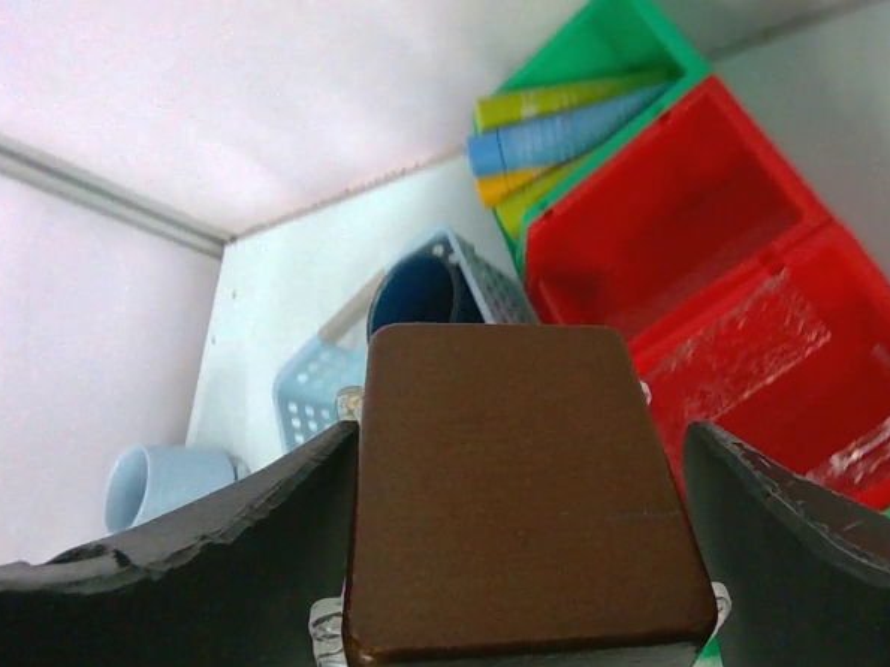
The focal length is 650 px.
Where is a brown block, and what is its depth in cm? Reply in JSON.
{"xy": [527, 591], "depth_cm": 9.7}
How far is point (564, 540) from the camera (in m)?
0.104
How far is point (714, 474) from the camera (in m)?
0.124
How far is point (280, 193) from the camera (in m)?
0.724
